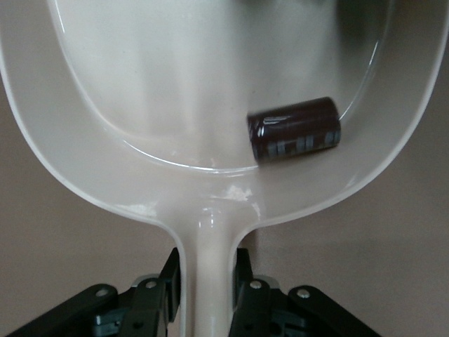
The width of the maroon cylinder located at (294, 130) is 0.034 m.
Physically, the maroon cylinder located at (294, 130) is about 0.056 m in length.
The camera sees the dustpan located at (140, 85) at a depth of 0.183 m.
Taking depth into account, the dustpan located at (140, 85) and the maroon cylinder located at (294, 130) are 0.106 m apart.
